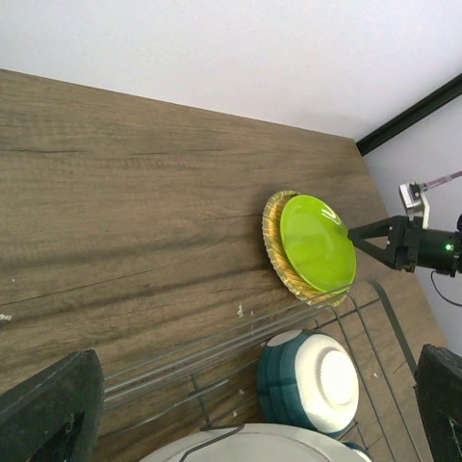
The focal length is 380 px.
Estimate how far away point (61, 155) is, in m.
0.363
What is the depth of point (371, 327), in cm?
59.5
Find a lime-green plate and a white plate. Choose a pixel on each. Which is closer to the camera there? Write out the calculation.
Lime-green plate: pixel (320, 252), depth: about 56.7 cm
White plate: pixel (260, 442), depth: about 28.3 cm
Comparison: 28.3 < 56.7
Closer: white plate
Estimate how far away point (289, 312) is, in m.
0.487
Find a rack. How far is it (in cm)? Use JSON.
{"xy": [198, 380], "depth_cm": 36.3}
